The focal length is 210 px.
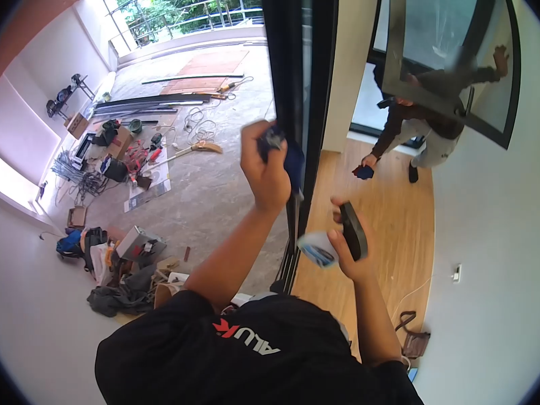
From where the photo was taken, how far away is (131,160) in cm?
203.7

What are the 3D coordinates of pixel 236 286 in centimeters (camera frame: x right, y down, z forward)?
(-6.3, 15.6, 36.4)

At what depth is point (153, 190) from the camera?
195.8 centimetres

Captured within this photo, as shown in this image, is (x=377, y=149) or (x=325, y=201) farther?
(x=325, y=201)

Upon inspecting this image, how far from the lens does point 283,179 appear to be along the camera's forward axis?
0.278m

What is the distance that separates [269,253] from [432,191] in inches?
62.32

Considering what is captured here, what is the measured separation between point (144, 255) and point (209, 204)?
75.3 cm

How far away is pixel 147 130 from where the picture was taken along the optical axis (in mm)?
2306

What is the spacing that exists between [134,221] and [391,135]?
2390 mm

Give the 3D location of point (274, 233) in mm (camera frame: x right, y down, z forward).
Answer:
(39, 243, 1642)

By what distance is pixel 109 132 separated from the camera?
1882mm

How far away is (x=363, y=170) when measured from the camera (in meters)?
1.299

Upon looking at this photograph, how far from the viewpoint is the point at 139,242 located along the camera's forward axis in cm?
139.3

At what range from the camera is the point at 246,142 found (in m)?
0.270

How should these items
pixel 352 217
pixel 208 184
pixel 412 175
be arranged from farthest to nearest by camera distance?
pixel 208 184 > pixel 412 175 > pixel 352 217

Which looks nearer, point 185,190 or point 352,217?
point 352,217

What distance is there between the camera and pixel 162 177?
2006 mm

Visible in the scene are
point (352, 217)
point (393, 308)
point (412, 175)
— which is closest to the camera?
point (352, 217)

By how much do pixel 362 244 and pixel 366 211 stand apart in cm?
137.0

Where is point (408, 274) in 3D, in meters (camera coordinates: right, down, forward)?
(1.056, 0.560, 1.270)

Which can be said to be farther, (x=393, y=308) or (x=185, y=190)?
(x=185, y=190)

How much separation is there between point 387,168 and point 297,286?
1243 mm

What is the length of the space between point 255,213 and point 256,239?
0.151 feet
